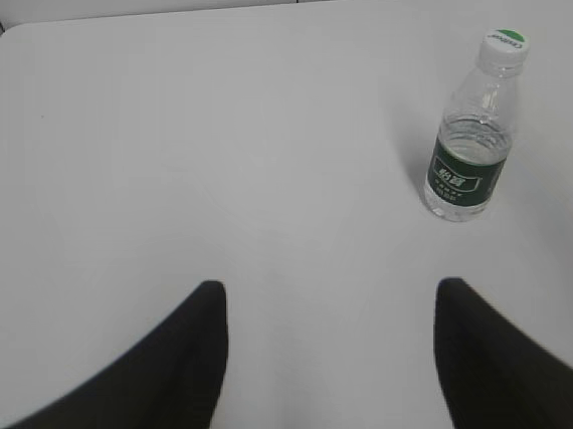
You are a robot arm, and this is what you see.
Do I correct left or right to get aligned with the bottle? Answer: Right, no doubt.
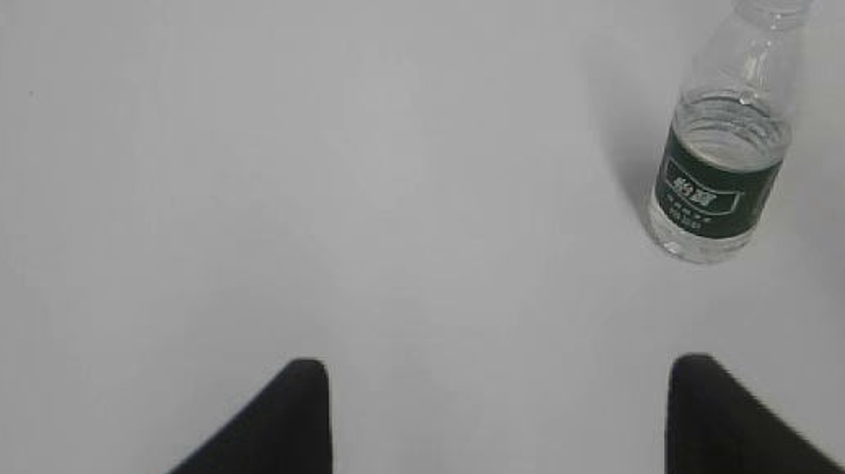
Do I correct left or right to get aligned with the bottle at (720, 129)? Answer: Right, no doubt.
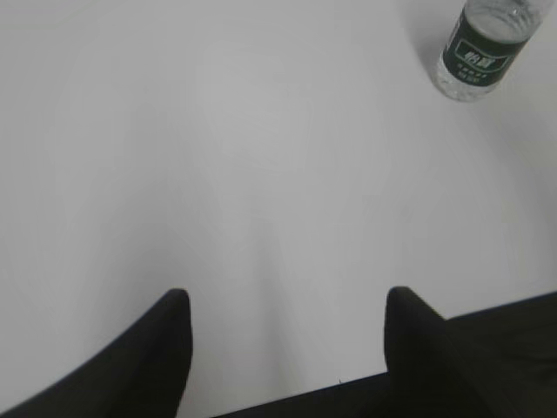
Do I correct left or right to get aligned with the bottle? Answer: Right, no doubt.
